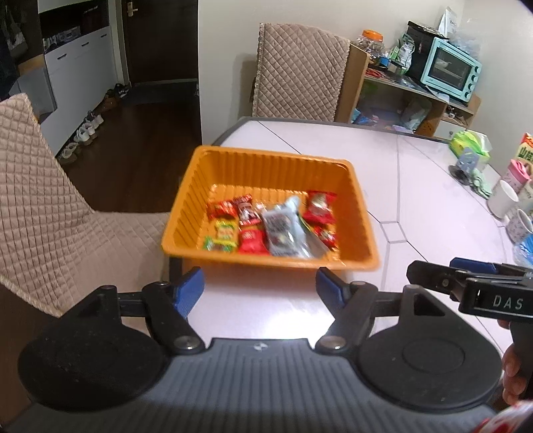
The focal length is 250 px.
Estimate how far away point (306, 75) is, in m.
1.065
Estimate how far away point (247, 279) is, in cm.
33.7
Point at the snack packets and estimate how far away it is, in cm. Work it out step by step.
Position in the image: (266, 226)
Endpoints: (266, 236), (302, 226)
Size in the image = √((302 - 266)² + (236 - 226)²) = 37 px
Real size ≈ 5.7 cm
Depth = focal length × real size / size in the image = 250 × 5.7 / 37 = 38.5 cm
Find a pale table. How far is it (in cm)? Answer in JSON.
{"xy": [416, 187], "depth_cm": 51.2}
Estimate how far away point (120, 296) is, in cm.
8.6
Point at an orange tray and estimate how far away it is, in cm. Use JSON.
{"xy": [233, 167], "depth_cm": 42.8}
